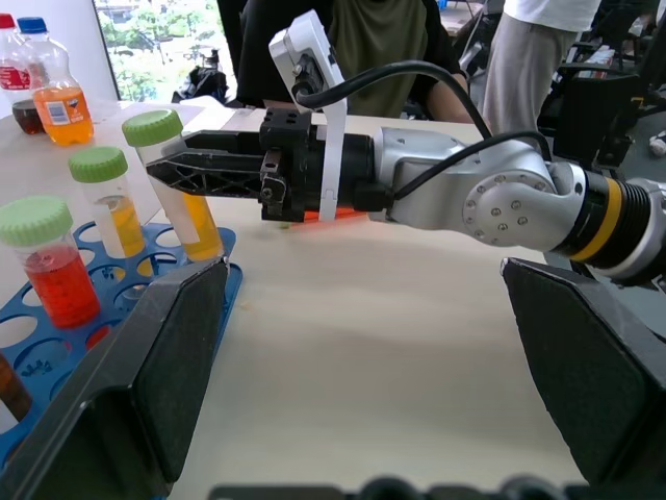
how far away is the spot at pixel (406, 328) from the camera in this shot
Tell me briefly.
Somewhere near 31.0 centimetres.

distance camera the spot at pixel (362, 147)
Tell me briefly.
Around 24.3 centimetres.

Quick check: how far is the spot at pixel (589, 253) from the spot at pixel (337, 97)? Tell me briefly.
I'd say 17.7 centimetres.

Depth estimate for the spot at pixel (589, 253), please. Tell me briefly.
24.6 centimetres, roughly.

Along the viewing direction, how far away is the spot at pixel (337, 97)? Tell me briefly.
I'd estimate 20.4 centimetres.

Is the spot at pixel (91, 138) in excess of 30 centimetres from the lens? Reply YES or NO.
YES.

